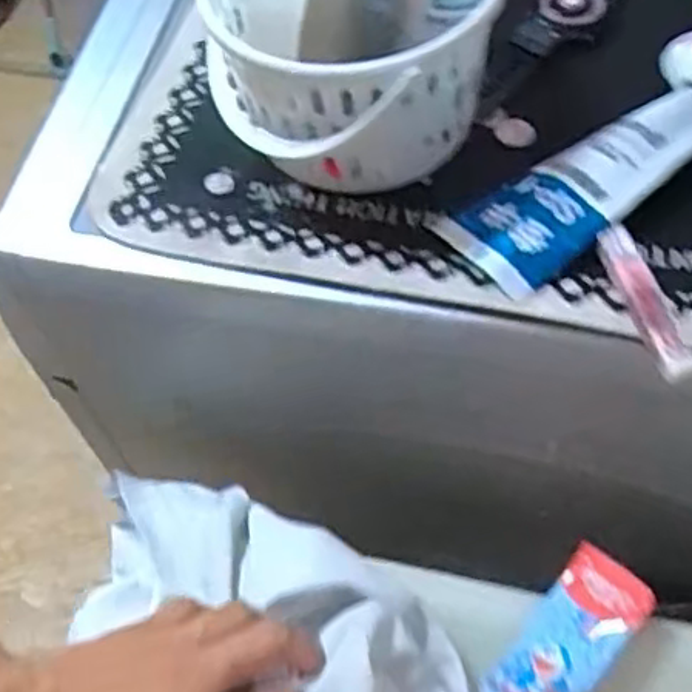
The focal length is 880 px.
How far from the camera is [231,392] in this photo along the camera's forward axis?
1.621ft

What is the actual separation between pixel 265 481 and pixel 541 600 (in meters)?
0.178

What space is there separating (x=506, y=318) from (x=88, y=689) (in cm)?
22.5

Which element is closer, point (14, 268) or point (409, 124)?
point (409, 124)

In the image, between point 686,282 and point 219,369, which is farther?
point 219,369

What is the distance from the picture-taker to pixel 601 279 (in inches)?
15.34

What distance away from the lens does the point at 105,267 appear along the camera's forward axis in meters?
0.417

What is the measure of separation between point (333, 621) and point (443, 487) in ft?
0.417

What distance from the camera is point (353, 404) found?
0.478 m

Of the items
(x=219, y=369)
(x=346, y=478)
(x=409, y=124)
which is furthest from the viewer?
(x=346, y=478)

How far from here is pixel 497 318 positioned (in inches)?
15.25

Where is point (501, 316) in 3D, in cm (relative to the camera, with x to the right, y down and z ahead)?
(6.8, -1.4, 38.7)

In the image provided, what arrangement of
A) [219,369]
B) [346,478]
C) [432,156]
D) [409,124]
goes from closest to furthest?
[409,124]
[432,156]
[219,369]
[346,478]

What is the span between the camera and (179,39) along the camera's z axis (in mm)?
483

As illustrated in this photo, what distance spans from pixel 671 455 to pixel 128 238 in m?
0.288

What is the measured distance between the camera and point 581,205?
393mm

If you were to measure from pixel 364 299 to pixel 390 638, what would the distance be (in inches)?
6.20

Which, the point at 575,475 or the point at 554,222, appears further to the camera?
the point at 575,475

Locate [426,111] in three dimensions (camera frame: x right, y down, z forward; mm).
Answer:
(36, -105, 382)

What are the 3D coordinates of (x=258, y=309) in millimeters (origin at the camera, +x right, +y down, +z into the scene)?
(-42, -18, 418)

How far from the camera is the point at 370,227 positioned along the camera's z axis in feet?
1.358

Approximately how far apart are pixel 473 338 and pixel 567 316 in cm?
4.3

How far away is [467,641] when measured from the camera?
47.7 cm
